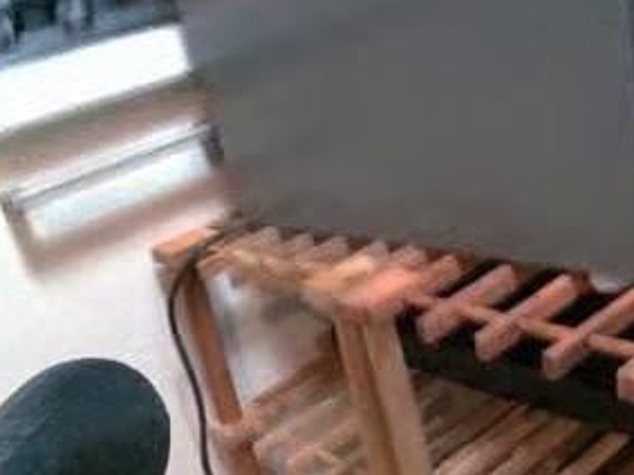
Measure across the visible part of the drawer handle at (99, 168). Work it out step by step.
Physical span ≈ 18.4 cm
Opposite edges: (3, 207), (209, 125)
Span in the image = sqrt((209 - 3)^2 + (207 - 125)^2) = 222 px
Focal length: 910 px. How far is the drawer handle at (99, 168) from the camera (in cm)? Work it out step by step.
Distance = focal length * physical span / span in the image = 910 * 18.4 / 222 = 75.4 cm
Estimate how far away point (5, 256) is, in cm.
69.6
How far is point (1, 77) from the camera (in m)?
0.668
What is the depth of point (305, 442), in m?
0.834
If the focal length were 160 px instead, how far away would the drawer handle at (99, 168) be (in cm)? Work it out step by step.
Distance = focal length * physical span / span in the image = 160 * 18.4 / 222 = 13.3 cm
